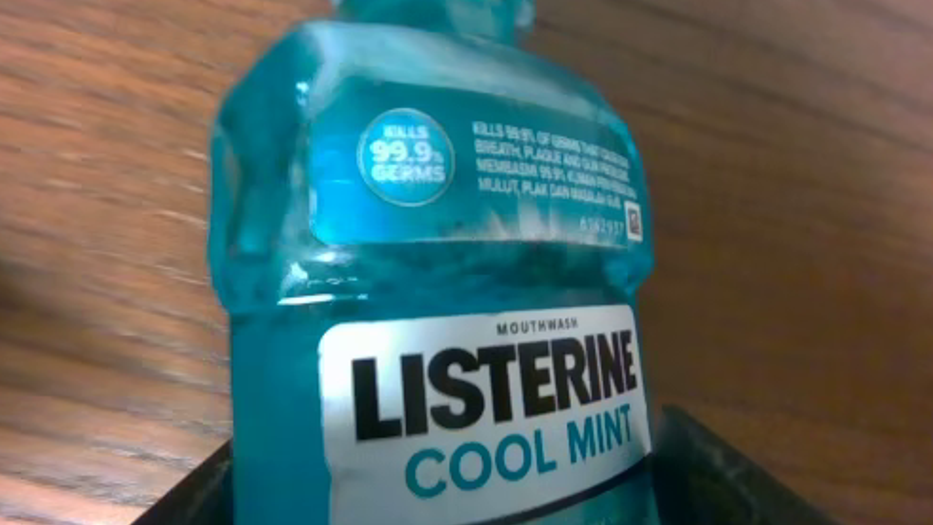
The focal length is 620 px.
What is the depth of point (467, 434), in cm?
6.7
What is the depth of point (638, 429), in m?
0.08
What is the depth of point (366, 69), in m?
0.07
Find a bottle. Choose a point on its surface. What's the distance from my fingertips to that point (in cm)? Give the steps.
Where the fingertips would meet: at (438, 475), depth ≈ 9.5 cm
Bottle: at (431, 243), depth ≈ 6.7 cm
Forward = object depth - fingertip depth = 6.7 - 9.5 = -2.8 cm
Right of the fingertips ≈ -0.1 cm
Down from the fingertips ≈ -3.5 cm
Distance = sqrt(forward^2 + right^2 + down^2) = sqrt((-2.8)^2 + (-0.1)^2 + (-3.5)^2) = 4.5 cm
